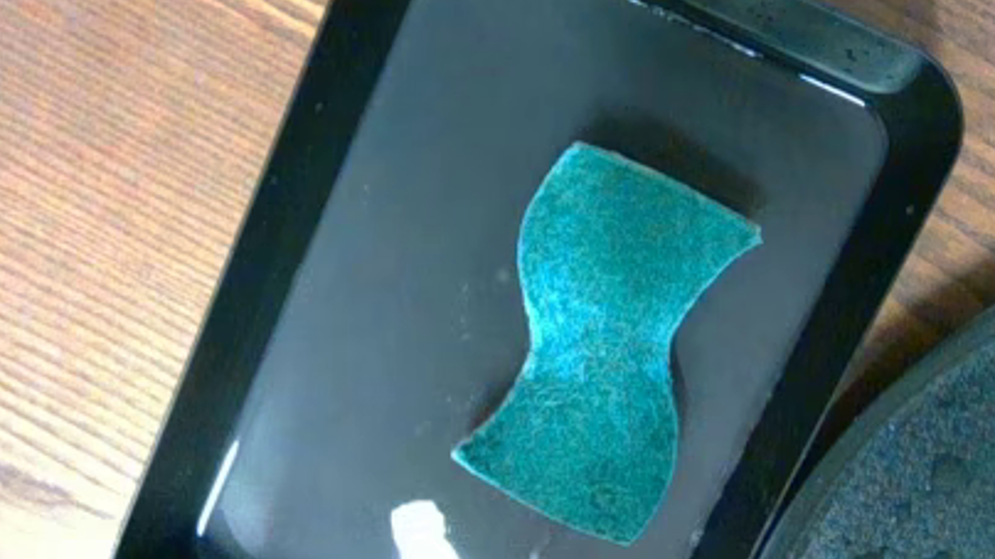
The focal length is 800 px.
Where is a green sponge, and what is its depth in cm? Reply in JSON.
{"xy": [629, 245], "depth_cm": 24.9}
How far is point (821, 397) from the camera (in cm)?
26.2
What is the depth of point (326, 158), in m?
0.275
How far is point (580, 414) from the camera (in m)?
0.257
